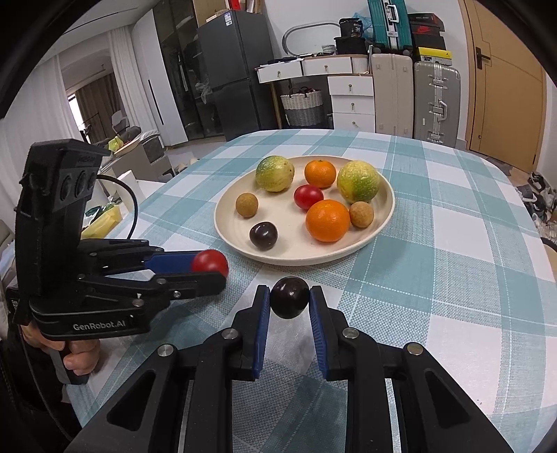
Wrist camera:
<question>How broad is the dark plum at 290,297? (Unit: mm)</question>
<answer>about 26 millimeters</answer>
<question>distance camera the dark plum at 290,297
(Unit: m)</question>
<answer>about 0.117 meters</answer>
